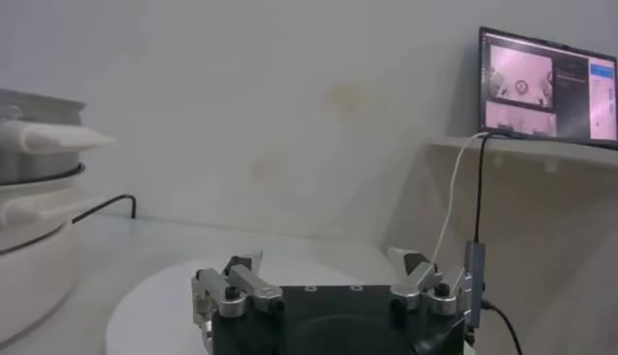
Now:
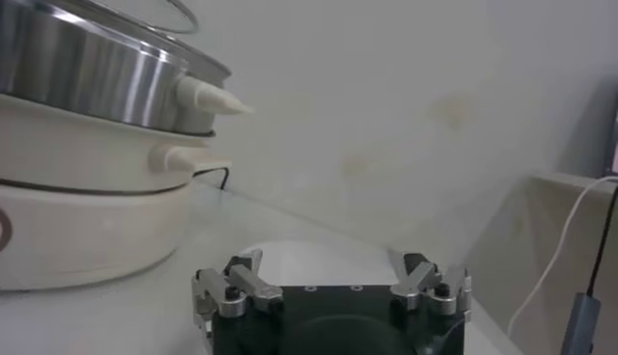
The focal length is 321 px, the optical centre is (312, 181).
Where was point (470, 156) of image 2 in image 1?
[370, 136]
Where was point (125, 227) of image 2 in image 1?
out of view
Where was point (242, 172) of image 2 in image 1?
[150, 196]
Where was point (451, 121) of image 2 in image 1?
[346, 106]
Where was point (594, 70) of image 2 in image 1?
[457, 41]
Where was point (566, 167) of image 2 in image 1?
[453, 129]
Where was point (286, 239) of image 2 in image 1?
[202, 255]
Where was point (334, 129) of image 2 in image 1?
[236, 134]
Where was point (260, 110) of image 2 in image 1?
[155, 129]
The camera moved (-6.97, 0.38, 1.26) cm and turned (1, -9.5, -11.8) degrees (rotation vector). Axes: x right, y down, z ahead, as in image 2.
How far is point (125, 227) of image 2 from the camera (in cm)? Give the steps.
Match in image 1: out of view, so can't triangulate
Depth by eye ≈ 26.4 cm
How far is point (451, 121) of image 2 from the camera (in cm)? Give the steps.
Match in image 1: (346, 106)
Lens distortion: small
Without the rotation = (346, 106) rotated by (-1, 9.5, 11.8) degrees = (415, 124)
Shift in x = 415 - 451 = -36 px
Pixels from centre = 415 - 312 = 103 px
Depth = (focal length × move right - pixels from centre × move ahead) / shift = (321 × (-6.97) - 103 × 1.26) / (-36) = (-2237.37 - 129.78) / (-36) = -2367.15 / (-36) = 65.8 cm
